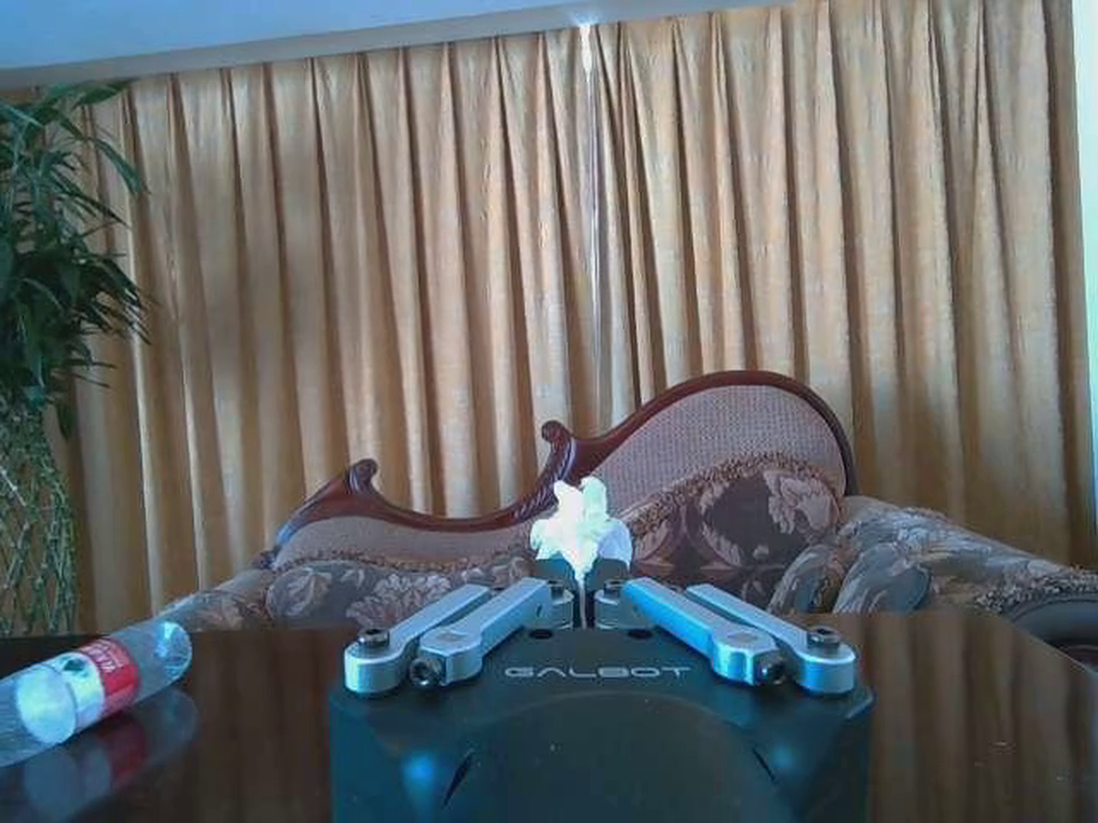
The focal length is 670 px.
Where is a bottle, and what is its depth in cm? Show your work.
Pixel: (86, 684)
Edge pixels: (72, 650), (103, 719)
Size in the image = sqrt((103 - 72)^2 + (719 - 650)^2) = 76 px
Actual size ≈ 6.1 cm
Distance from the camera = focal length * actual size / size in the image = 670 * 6.1 / 76 = 53.8 cm
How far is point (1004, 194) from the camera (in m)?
2.31
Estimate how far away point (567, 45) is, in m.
2.39
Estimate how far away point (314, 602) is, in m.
1.65
